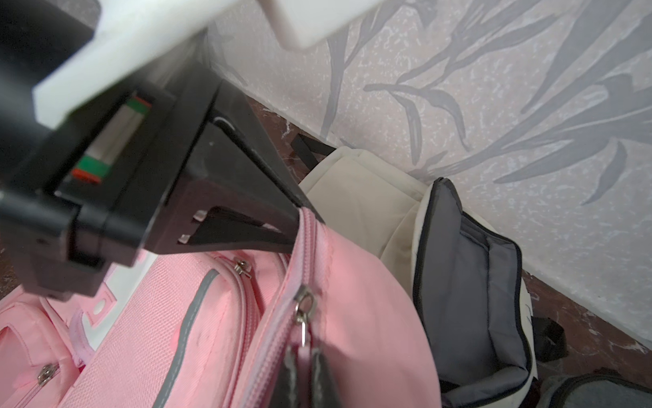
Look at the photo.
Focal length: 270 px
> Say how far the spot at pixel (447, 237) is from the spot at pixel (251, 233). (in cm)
38 cm
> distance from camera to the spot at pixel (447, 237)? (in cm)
44 cm
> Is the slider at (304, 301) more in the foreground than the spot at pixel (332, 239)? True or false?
true
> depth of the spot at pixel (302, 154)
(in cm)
54 cm
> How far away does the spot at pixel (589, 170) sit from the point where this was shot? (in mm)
421 mm
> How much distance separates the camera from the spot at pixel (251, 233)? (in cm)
13 cm
